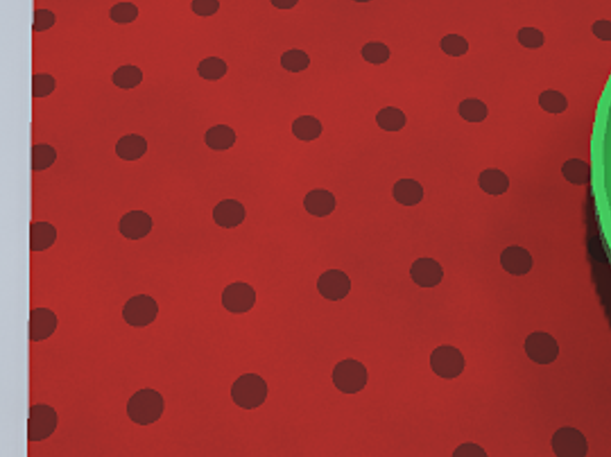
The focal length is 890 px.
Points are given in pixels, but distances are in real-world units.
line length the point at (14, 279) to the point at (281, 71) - 3.8 in
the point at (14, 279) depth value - 9.4 in
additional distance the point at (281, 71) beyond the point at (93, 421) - 2.0 in
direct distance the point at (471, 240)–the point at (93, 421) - 4.3 in
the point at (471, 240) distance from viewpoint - 9.5 in
